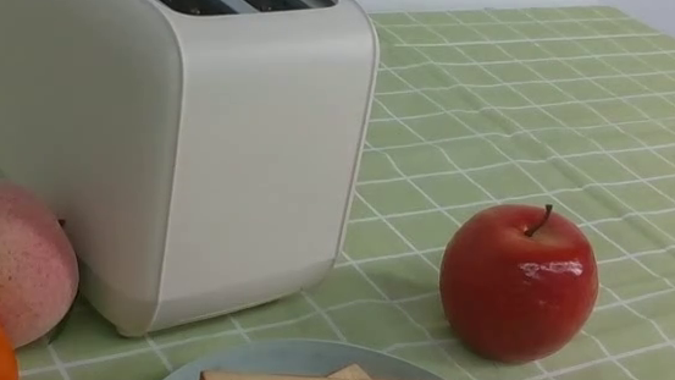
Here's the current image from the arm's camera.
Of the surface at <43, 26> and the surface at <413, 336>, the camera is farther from the surface at <413, 336>.
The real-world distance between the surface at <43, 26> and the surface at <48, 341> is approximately 14.6cm.
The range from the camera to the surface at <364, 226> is 68.5cm.
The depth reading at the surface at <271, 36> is 46.8cm.
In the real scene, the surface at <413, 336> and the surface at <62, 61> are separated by 23.3cm, point to point.
